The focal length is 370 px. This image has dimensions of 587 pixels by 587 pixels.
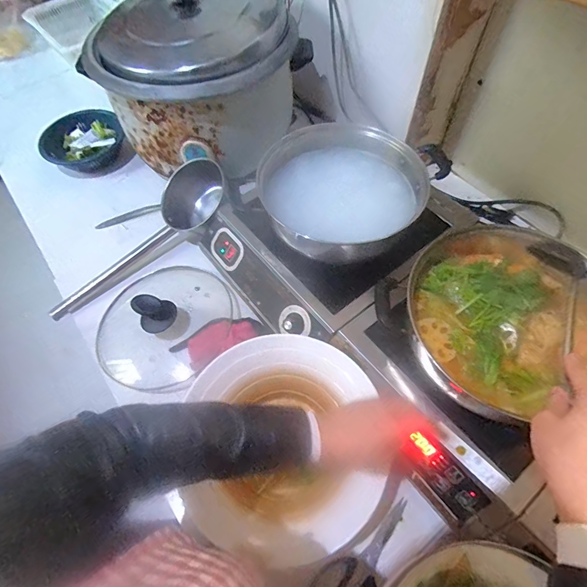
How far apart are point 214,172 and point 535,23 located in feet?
2.193

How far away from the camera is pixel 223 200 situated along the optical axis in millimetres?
717

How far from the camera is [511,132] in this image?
818 mm

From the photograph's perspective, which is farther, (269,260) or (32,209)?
(32,209)

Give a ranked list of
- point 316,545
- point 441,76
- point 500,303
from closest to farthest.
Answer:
point 316,545 < point 500,303 < point 441,76

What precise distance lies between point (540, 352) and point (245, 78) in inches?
27.63

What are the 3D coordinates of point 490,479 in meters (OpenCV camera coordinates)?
(0.255, 0.241, 0.476)

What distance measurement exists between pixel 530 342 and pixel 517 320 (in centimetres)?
3.5

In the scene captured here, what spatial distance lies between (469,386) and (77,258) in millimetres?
1208

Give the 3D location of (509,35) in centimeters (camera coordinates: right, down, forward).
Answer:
(41.0, -49.1, 69.9)

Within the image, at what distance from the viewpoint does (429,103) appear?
77.8 centimetres

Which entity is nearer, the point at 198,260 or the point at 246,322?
the point at 246,322

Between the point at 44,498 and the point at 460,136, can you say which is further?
the point at 460,136

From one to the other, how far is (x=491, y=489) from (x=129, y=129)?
36.36 inches

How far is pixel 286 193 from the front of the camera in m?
0.704

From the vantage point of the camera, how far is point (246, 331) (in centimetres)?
68.8

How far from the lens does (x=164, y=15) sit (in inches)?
33.13

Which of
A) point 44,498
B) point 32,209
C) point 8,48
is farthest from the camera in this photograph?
point 8,48

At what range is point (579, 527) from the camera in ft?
0.814

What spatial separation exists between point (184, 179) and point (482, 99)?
673mm

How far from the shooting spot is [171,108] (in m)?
0.706

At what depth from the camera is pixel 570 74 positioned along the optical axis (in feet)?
2.284

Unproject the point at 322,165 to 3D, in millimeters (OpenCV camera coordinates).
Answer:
(57, -250, 719)
